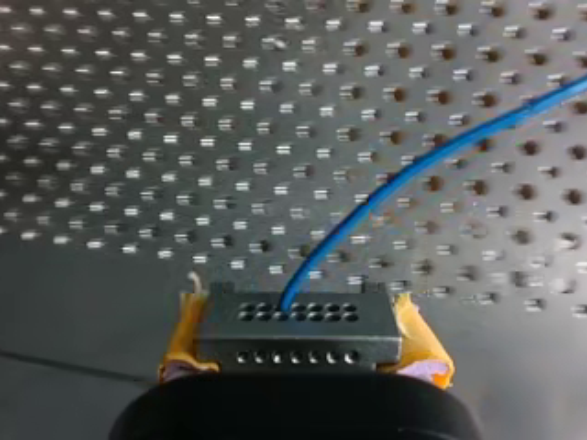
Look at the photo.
- At what distance from the camera does the surface at (499,103) appear? Tell me briefly.
- Looks like 252 millimeters.
- What's the camera depth reading for the surface at (479,59)? Tell me briefly.
- Around 254 millimeters.
- What's the depth to the surface at (310,37)? Tell me briefly.
- 269 millimeters or so.
- What distance is the surface at (512,237) from the camera at? Tell me briefly.
- Close to 252 millimeters.
- Does the surface at (21,219) lie beyond 680 millimeters of the camera? Write 1 for yes and 0 for no.
- 0
- Checking: how far is the surface at (248,94) from my camera right now? Answer in a sentence.
- The depth is 276 millimeters.
